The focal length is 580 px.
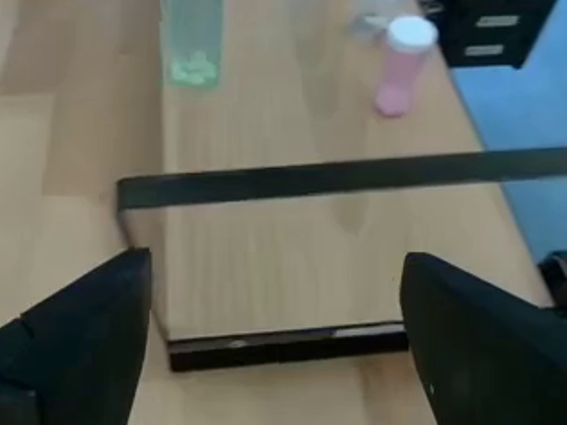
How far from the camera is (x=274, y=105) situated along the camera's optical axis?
1.267ft

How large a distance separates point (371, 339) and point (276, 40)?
0.223 m

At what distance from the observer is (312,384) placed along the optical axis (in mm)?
329

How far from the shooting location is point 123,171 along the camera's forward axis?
0.401 metres

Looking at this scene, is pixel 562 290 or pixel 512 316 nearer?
pixel 512 316

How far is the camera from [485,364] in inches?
3.21

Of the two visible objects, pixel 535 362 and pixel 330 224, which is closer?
pixel 535 362

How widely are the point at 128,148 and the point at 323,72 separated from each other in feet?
0.490

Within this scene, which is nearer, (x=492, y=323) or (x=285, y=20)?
(x=492, y=323)

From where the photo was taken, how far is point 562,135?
64.78 inches

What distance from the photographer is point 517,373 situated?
0.074m

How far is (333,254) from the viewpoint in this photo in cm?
32.5

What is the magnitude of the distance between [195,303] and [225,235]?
0.044m

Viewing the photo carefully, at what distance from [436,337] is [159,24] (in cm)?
46.1

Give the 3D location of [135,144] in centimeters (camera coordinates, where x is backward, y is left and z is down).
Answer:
(-41.6, 10.9, -4.9)

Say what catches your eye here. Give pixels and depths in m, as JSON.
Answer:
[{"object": "pinkish bottle", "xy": [405, 63], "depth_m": 0.348}, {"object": "white-capped translucent medicine bottle", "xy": [195, 13], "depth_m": 0.218}]

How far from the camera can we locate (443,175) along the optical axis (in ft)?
0.608

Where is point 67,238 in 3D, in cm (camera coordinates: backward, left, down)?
(-36.8, 14.1, 1.7)
